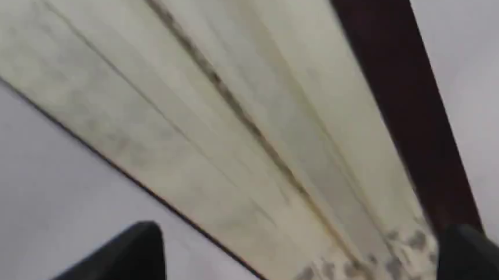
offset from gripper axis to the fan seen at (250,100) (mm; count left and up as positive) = 15, 24
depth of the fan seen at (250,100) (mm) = 162
